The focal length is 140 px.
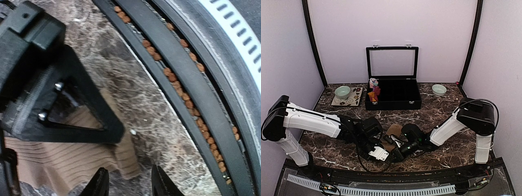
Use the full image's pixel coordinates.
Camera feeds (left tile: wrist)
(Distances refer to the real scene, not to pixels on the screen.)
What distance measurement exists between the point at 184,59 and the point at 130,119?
75 mm

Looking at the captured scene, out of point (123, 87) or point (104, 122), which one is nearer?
point (104, 122)

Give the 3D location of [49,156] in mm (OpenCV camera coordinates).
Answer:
(-96, 72, 145)

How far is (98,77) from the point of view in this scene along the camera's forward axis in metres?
0.130

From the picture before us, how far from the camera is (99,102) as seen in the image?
0.097 meters

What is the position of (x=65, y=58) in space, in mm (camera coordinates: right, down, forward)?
(-38, -25, 78)

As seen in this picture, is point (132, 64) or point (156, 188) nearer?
point (156, 188)

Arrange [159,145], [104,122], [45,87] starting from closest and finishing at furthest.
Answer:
[45,87] < [104,122] < [159,145]

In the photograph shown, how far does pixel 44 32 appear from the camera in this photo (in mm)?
52

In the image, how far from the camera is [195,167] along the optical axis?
11.7 cm

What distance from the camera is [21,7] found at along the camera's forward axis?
42 millimetres

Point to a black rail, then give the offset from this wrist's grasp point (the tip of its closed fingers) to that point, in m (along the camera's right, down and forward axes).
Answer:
(183, 82), offset (0.048, -0.069, 0.024)

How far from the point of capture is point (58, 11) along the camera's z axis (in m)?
0.137

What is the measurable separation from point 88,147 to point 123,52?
99 mm

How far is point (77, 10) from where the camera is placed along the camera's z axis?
133 millimetres

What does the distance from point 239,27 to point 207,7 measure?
1.60 inches

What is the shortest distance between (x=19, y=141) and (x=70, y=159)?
0.092m

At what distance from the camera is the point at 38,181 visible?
0.474 feet
